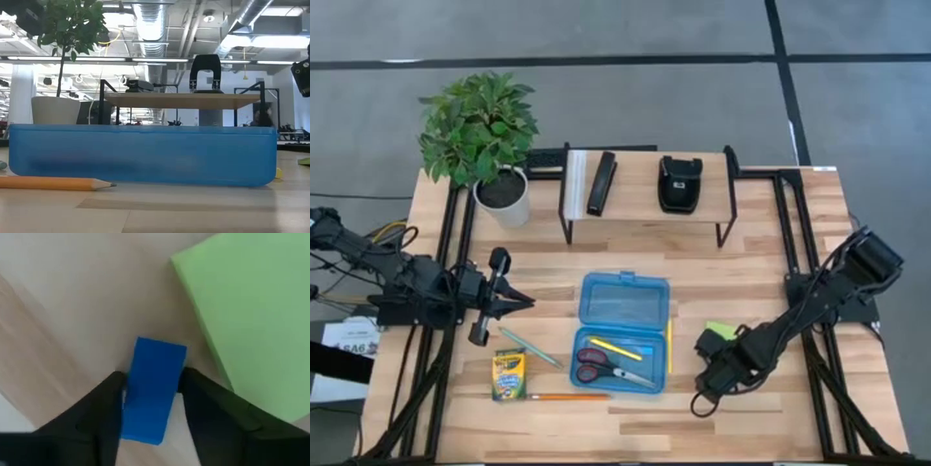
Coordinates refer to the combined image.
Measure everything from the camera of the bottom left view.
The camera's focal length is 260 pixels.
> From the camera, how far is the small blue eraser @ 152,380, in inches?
around 3.7 in
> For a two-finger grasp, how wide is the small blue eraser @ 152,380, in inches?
around 0.7 in
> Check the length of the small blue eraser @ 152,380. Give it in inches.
around 1.5 in
